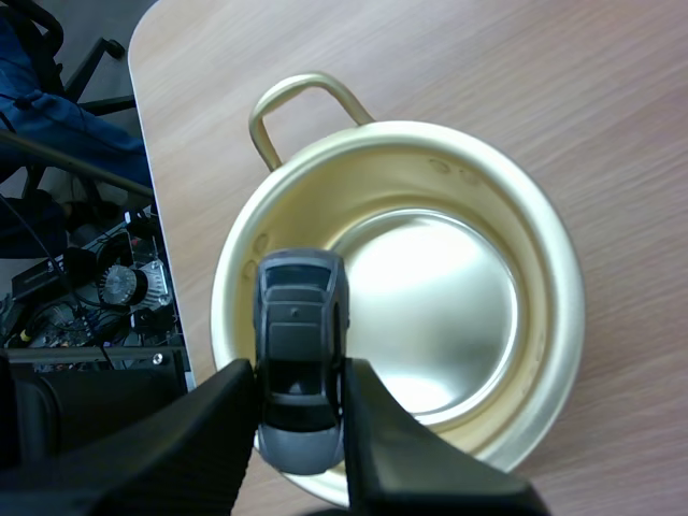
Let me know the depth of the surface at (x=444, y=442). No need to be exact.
Approx. 7 cm

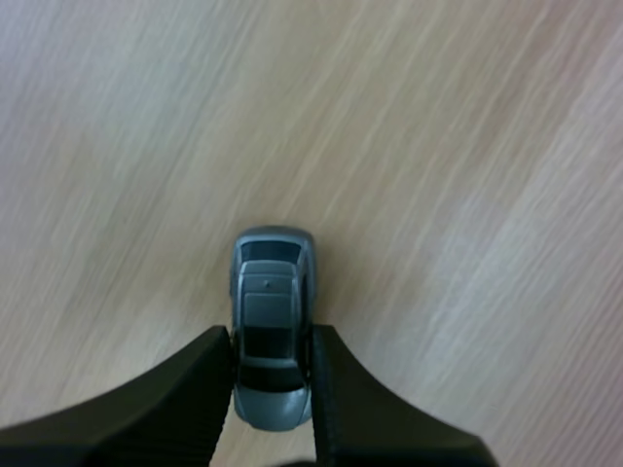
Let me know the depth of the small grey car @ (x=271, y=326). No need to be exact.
Approx. 10 cm

